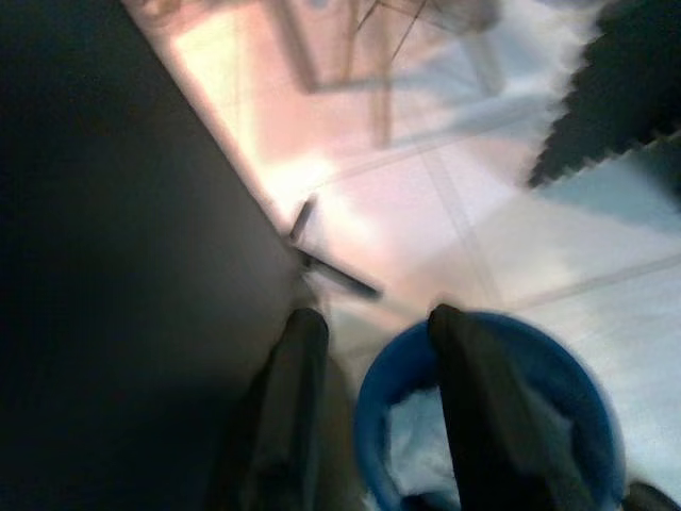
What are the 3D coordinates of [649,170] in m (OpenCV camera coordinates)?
(0.618, -0.170, 0.867)

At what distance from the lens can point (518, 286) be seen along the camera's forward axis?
814 mm

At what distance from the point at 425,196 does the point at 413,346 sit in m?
0.483

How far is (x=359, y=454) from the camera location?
508 millimetres

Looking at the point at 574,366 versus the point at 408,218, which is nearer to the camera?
the point at 574,366

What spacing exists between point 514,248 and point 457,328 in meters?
0.826

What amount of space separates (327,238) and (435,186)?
27.5cm

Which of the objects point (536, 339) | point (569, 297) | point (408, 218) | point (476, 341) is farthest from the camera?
point (408, 218)

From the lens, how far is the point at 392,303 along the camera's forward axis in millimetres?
862

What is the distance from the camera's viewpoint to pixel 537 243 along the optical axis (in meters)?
0.846

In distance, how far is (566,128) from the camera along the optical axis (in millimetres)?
767

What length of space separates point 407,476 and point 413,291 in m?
0.373

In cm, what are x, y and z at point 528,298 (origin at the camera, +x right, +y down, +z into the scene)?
(34.2, 8.0, 79.8)

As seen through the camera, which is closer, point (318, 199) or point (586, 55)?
point (586, 55)

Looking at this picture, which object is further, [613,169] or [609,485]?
[613,169]

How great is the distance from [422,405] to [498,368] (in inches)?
22.24

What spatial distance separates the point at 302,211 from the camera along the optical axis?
1.031 m

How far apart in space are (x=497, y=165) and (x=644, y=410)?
1.824 ft

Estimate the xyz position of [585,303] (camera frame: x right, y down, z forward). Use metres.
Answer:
(0.433, 0.087, 0.769)

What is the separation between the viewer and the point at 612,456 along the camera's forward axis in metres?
0.444

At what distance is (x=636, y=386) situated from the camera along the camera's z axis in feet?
2.200

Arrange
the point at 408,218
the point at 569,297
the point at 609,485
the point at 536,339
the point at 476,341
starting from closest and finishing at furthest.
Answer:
1. the point at 476,341
2. the point at 609,485
3. the point at 536,339
4. the point at 569,297
5. the point at 408,218

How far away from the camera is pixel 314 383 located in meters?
0.082
